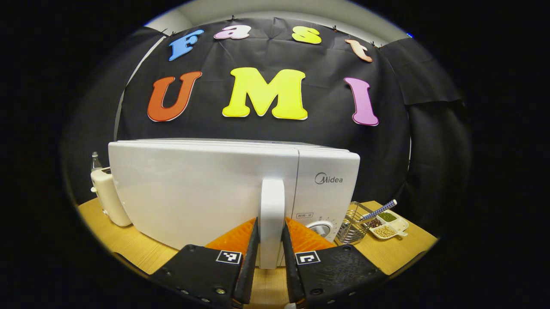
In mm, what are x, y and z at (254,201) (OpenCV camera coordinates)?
(-19, 51, 130)

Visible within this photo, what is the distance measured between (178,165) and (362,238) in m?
0.39

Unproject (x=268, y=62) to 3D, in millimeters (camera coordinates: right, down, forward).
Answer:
(-23, -501, 506)

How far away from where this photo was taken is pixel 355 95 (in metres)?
0.51

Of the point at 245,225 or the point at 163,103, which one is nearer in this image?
the point at 245,225

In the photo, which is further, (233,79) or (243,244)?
(233,79)

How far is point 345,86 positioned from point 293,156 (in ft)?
2.08

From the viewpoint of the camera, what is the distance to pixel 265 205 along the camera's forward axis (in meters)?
0.11

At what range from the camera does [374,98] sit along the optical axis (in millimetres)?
521

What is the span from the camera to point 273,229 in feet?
0.36

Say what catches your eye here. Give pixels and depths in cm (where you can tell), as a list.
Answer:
- microwave (206, 189): 12.7 cm
- wooden worktop (128, 244)
- control panel (328, 189): 13.1 cm
- wire rack (352, 225)
- toaster (109, 198)

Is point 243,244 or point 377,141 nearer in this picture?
point 243,244

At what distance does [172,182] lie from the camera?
124 mm

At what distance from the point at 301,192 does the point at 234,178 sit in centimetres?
6.8

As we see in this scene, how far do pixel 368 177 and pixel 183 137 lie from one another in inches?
34.99

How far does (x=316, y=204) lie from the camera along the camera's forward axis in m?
0.13

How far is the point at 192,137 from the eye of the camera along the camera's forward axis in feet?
1.64

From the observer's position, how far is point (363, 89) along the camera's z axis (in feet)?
1.67
